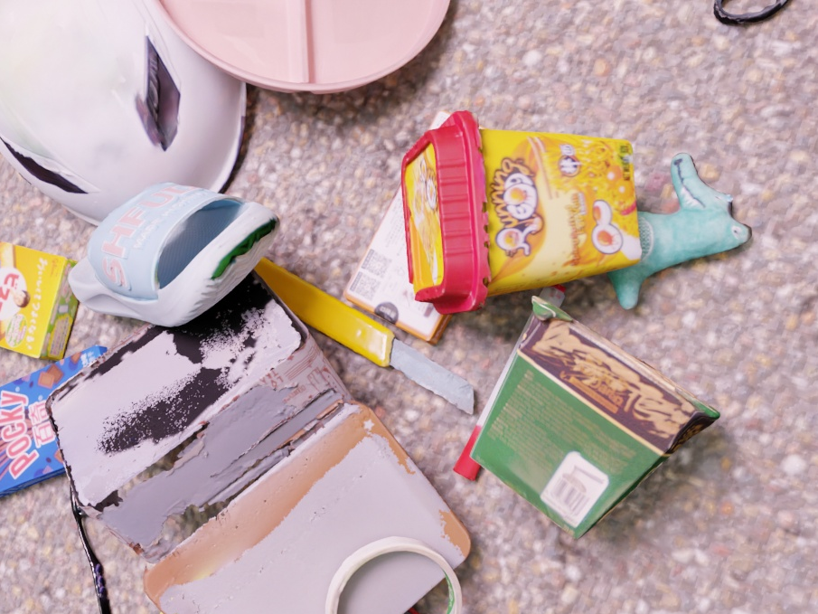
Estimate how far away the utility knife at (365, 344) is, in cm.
60.9
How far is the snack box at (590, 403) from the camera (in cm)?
49.9
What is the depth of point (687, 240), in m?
0.523
